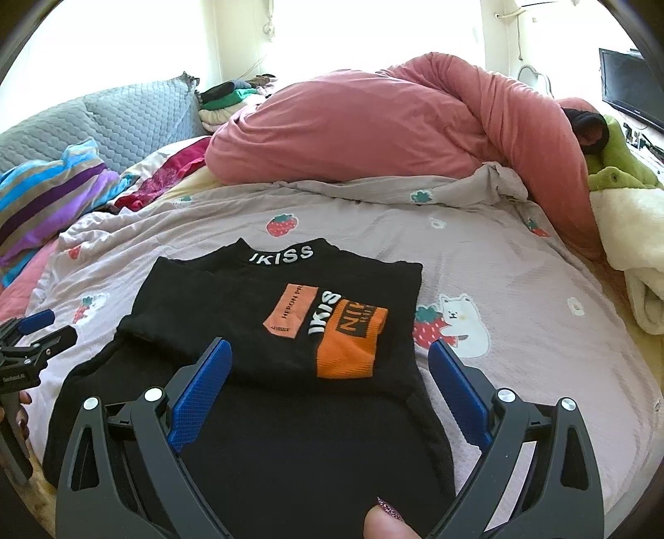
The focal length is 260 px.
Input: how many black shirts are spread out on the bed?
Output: there's one black shirt.
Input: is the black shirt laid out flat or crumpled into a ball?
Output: laid out flat
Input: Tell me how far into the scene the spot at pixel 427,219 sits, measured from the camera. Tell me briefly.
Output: The camera is separated from the spot at pixel 427,219 by 418 millimeters.
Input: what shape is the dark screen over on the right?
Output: rectangular
